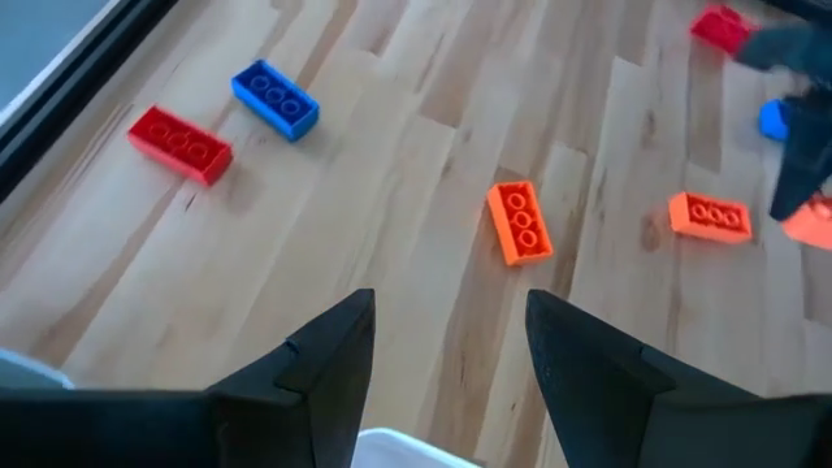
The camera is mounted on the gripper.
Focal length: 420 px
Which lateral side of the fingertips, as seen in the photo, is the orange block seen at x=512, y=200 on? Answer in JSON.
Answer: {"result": "right"}
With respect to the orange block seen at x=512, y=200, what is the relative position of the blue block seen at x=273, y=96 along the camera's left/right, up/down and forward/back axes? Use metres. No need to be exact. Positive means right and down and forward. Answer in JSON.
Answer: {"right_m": -0.19, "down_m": -0.08, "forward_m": -0.01}
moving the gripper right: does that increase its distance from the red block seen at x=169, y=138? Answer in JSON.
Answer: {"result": true}
